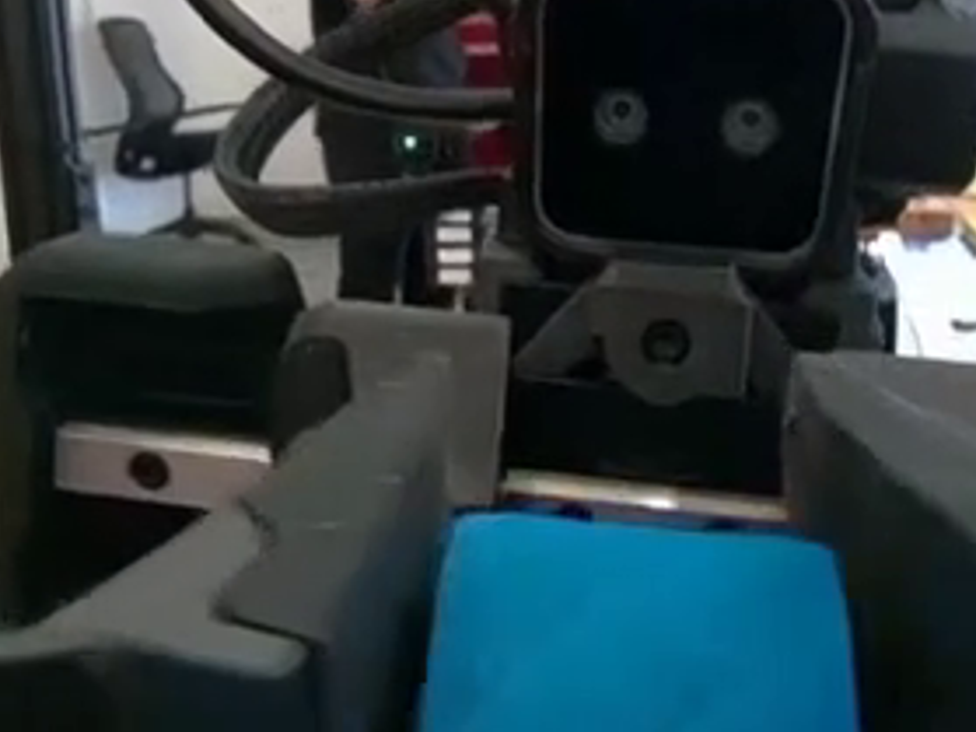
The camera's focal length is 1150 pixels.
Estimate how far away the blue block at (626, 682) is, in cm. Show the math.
Physical span ≈ 3.0 cm
Edge pixels: (428, 682), (851, 682)
Apparent span = 851 - 428 = 423 px
Depth = focal length * physical span / apparent span = 1150 * 3.0 / 423 = 8.2 cm
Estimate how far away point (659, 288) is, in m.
0.163
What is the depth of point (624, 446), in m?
0.164
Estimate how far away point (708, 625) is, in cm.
8.2
